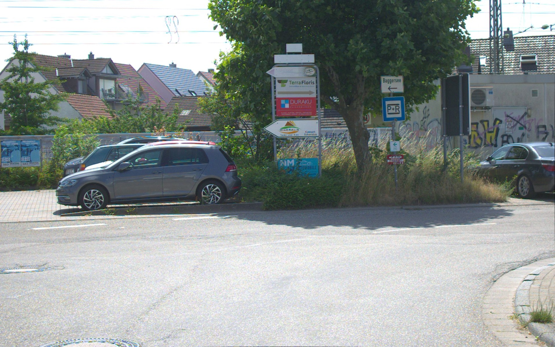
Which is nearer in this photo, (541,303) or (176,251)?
(541,303)

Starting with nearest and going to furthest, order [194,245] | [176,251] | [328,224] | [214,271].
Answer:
[214,271], [176,251], [194,245], [328,224]

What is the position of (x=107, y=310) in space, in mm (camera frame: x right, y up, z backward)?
(-1607, -1335, -9482)

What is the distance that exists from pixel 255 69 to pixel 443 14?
522 cm

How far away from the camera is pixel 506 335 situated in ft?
27.5

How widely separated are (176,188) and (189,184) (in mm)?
298

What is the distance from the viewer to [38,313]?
9523mm

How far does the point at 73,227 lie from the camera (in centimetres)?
1965

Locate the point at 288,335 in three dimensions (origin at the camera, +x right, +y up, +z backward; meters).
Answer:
(0.11, -1.35, -8.15)

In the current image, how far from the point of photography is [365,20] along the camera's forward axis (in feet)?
80.4

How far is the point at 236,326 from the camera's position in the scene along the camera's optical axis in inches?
343

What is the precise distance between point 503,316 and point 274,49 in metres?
15.7

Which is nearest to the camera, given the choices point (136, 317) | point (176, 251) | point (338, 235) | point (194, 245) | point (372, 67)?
point (136, 317)

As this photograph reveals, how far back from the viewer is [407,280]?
1173 centimetres

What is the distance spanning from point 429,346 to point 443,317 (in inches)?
62.2

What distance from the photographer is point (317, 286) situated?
36.7ft

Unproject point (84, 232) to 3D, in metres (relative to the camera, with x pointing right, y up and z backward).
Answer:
(-3.62, -1.18, -18.76)

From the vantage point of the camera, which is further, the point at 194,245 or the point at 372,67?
the point at 372,67

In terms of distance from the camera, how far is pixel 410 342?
313 inches

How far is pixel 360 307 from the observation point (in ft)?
31.8

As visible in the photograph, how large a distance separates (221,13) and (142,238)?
10.0 meters

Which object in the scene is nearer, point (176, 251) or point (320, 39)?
point (176, 251)

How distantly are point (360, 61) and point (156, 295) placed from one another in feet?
48.6
